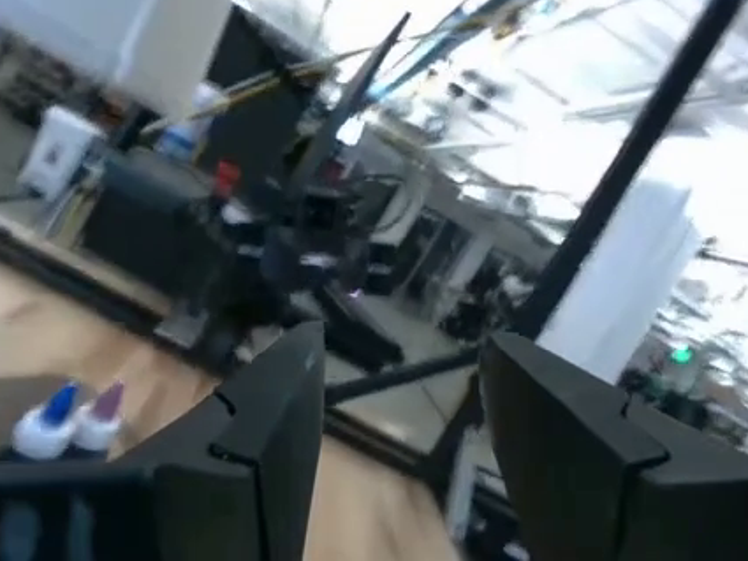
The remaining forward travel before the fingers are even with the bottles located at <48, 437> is 20.1 centimeters.
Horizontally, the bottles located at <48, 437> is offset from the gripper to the left.
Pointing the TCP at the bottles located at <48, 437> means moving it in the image down.
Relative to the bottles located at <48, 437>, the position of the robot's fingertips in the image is higher.
